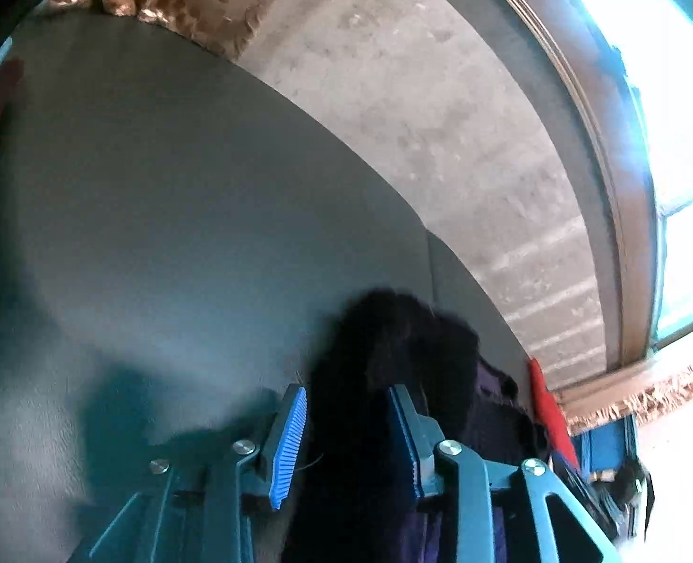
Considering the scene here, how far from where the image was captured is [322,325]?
0.160 metres

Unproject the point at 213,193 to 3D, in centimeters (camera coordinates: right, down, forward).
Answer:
(-7.1, -4.9, 14.2)

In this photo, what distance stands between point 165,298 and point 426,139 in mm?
360

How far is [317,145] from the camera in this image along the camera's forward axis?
24.6 cm

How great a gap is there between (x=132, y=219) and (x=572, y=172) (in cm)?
50.1

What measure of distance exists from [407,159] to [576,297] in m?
0.493

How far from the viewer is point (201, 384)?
0.099 m

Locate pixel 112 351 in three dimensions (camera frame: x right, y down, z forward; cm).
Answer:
(-8.4, 2.2, 7.7)

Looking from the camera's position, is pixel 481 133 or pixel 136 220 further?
pixel 481 133

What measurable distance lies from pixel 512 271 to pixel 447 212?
0.190 metres

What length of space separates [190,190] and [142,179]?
2.8 centimetres

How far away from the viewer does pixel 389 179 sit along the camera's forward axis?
0.398 m

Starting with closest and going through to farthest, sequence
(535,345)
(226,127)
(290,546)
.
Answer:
(290,546)
(226,127)
(535,345)

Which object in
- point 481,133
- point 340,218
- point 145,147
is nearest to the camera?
point 145,147

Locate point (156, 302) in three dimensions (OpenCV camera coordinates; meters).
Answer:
(-0.076, 0.006, 0.099)

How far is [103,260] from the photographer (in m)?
0.086

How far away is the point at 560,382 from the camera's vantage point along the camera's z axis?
79.7 cm

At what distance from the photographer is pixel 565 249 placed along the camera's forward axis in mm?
424

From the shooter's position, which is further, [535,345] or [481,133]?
[535,345]

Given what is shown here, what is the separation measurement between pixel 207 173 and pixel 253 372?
4.39 inches

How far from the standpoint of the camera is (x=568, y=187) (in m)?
0.337

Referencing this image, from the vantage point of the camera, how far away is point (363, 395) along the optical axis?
12.4 cm
